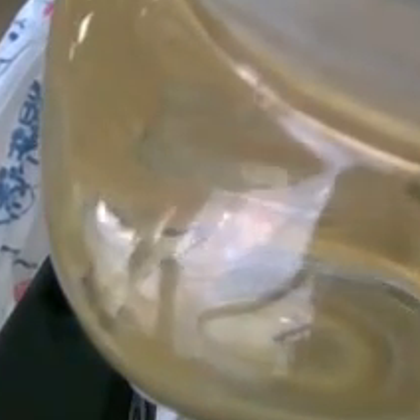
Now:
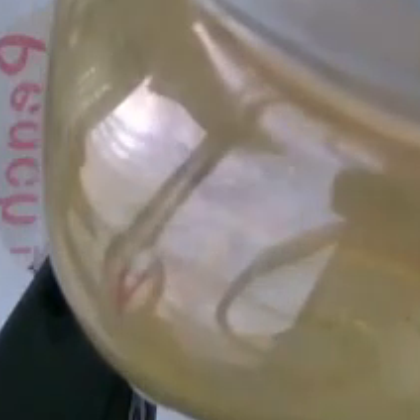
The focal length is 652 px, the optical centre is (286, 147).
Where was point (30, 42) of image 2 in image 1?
out of view
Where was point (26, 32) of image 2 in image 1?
out of view
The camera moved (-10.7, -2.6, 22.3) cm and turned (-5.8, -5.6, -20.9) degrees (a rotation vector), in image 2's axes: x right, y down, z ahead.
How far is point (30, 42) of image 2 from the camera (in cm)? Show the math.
In image 1: out of view, so can't triangulate
Depth by eye ≈ 20.8 cm
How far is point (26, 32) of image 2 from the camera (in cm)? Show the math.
In image 1: out of view, so can't triangulate
Depth by eye ≈ 20.6 cm
